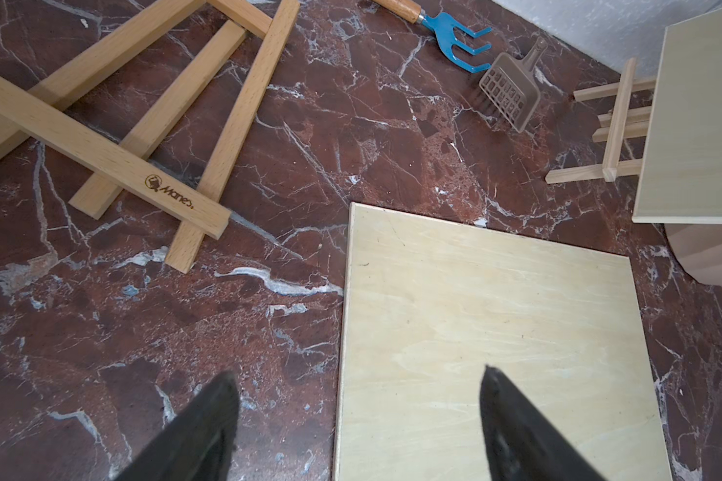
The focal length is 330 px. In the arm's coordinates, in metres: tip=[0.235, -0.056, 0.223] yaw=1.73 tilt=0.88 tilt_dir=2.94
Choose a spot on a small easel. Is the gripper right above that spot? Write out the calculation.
Small easel: pixel (28, 113)
Going straight down, the gripper lands at: (260, 344)
Gap right in the image ≈ -0.171 m
Gap up in the image ≈ 0.143 m
Image right, in the arm's axes = (cos(yaw), sin(yaw)) = (cos(1.73), sin(1.73)) = (-0.159, 0.987)
Image up, in the arm's axes = (-sin(yaw), cos(yaw)) = (-0.987, -0.159)
Move = gap right × image right + gap up × image up = -0.171 × (-0.159, 0.987) + 0.143 × (-0.987, -0.159) = (-0.114, -0.192) m
Goal = tip + move = (0.235, -0.056) + (-0.114, -0.192) = (0.121, -0.248) m
Distance to move = √((-0.114)² + (-0.192)²) = 0.223 m
Lined up (within 0.02 m)? 0.223 ≥ 0.02, so no
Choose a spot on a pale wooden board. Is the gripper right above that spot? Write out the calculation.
Pale wooden board: pixel (462, 298)
Going straight down, the gripper lands at: (260, 344)
Gap right in the image ≈ 0.212 m
Gap up in the image ≈ 0.039 m
Image right, in the arm's axes = (cos(yaw), sin(yaw)) = (cos(1.73), sin(1.73)) = (-0.159, 0.987)
Image up, in the arm's axes = (-sin(yaw), cos(yaw)) = (-0.987, -0.159)
Move = gap right × image right + gap up × image up = 0.212 × (-0.159, 0.987) + 0.039 × (-0.987, -0.159) = (-0.072, 0.203) m
Goal = tip + move = (0.235, -0.056) + (-0.072, 0.203) = (0.163, 0.147) m
Distance to move = √((-0.072)² + 0.203²) = 0.215 m
Lined up (within 0.02 m)? 0.215 ≥ 0.02, so no
